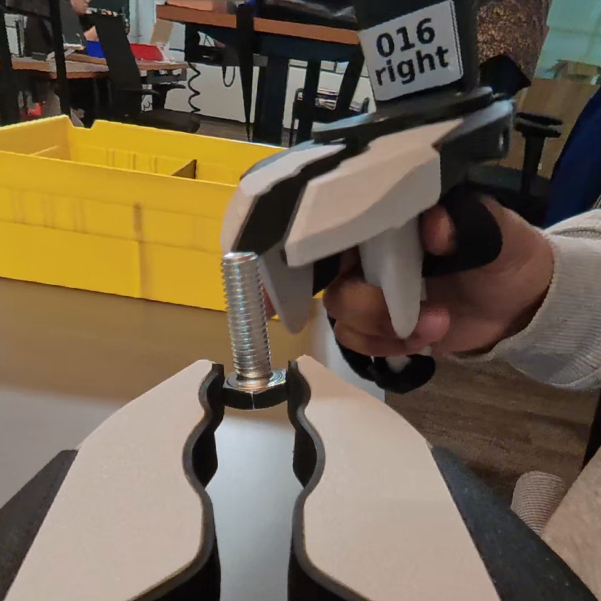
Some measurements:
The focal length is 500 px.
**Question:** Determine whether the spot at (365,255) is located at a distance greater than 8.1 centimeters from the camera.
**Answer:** yes

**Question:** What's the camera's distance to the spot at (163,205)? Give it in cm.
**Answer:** Its depth is about 37.2 centimeters.

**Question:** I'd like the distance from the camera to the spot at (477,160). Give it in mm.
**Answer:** Maybe 171 millimeters.

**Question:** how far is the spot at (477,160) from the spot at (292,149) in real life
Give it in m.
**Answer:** About 0.083 meters, straight-line.

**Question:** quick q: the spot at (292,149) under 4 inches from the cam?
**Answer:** no

